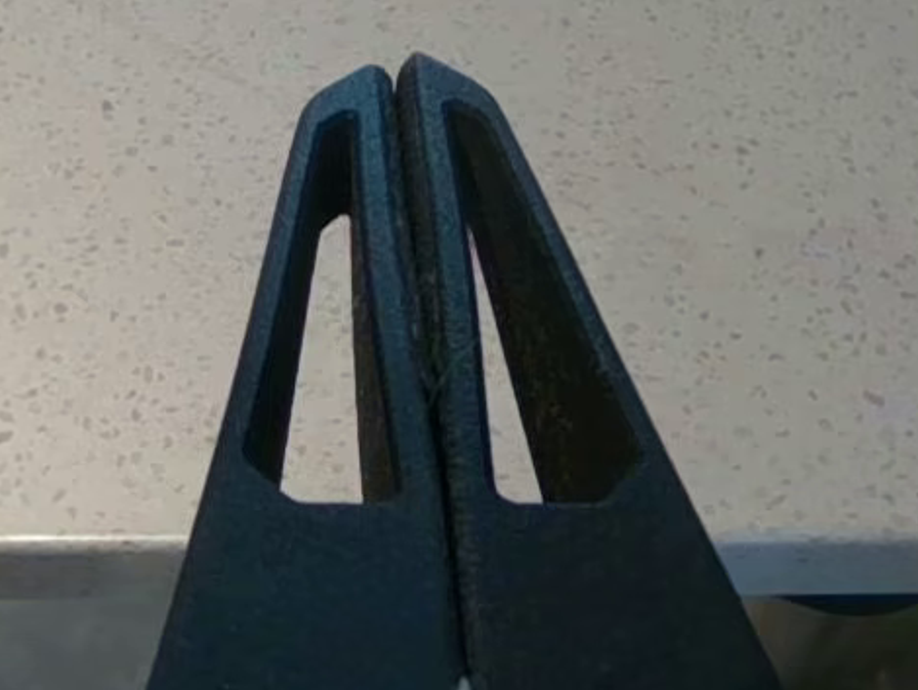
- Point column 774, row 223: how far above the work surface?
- Its height is 0.0 cm.
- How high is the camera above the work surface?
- It's 29.9 cm up.
